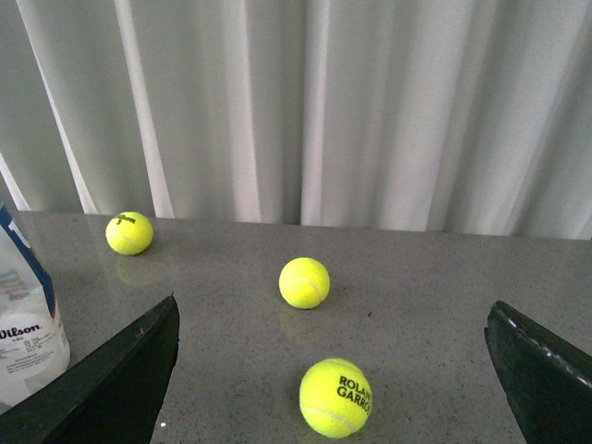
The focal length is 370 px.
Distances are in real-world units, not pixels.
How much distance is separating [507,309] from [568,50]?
59.6cm

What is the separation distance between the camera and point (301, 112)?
0.624m

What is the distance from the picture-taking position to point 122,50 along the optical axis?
57.5 centimetres

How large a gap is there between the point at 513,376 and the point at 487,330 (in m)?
0.014

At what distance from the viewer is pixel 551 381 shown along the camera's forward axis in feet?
0.249

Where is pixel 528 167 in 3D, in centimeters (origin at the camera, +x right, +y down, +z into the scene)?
(39.3, -9.9, 61.8)

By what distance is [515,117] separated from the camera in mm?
583

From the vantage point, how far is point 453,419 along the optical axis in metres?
0.365

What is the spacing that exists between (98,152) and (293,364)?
52.0 centimetres

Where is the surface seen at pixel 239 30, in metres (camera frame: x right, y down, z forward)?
(-0.082, -0.281, 0.525)

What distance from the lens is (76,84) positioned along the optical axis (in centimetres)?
59.1

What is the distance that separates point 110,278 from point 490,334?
56.5cm

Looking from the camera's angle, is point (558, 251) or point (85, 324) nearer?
point (85, 324)

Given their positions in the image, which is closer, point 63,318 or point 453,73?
point 63,318

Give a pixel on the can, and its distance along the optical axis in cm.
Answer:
(23, 324), 32.2 cm

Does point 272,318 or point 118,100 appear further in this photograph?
point 118,100

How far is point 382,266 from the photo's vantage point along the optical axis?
0.595 metres

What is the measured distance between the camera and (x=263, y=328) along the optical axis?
467 mm
